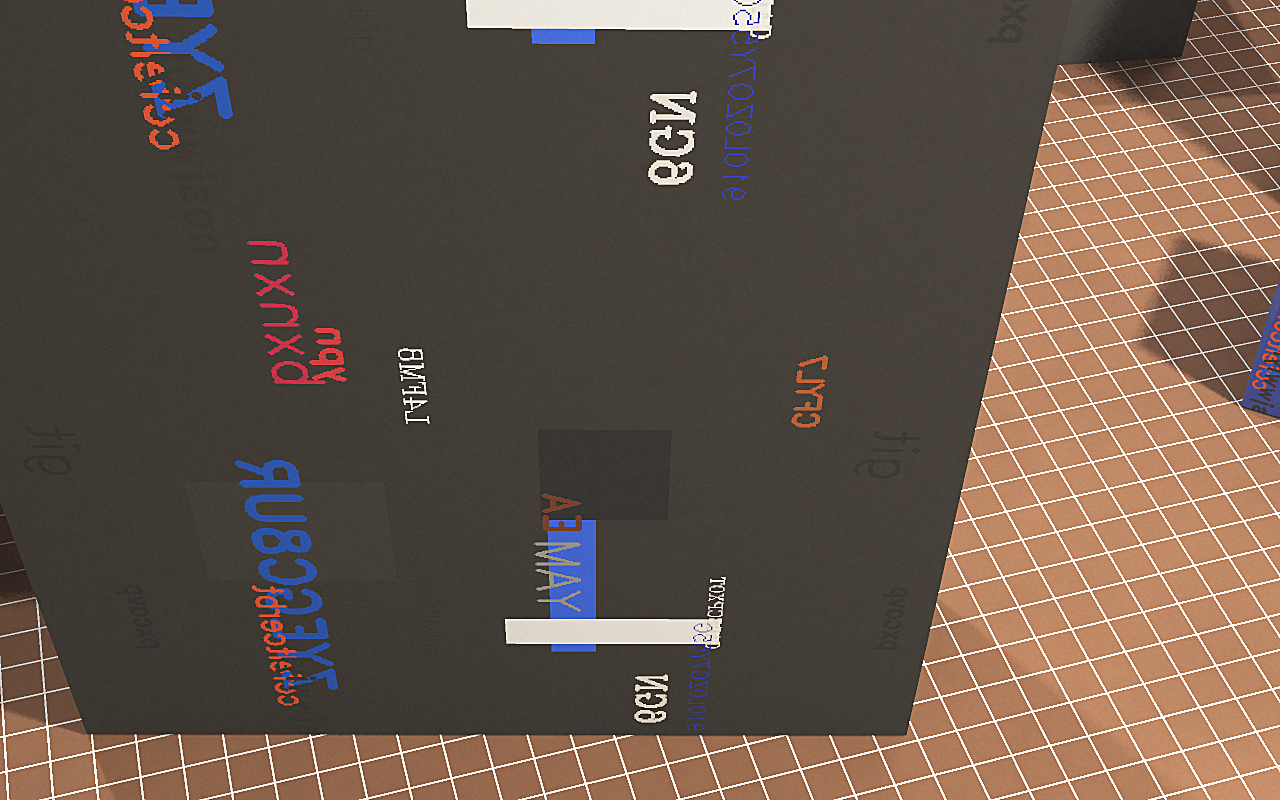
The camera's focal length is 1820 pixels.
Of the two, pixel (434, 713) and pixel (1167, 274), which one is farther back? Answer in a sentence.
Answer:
Of the two, pixel (434, 713) and pixel (1167, 274), the farther is pixel (1167, 274).
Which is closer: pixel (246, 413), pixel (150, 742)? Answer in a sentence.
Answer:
For pixel (246, 413) versus pixel (150, 742), closer to the camera is pixel (246, 413).
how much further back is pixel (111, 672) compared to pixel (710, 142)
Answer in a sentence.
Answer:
The depth of pixel (111, 672) minus the depth of pixel (710, 142) comes out to 11.9 cm.
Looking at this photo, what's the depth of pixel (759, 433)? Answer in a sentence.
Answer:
From the viewpoint of this photo, pixel (759, 433) is 38.2 cm away.
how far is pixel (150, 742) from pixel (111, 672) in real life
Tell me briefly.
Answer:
Pixel (111, 672) and pixel (150, 742) are 2.9 cm apart.
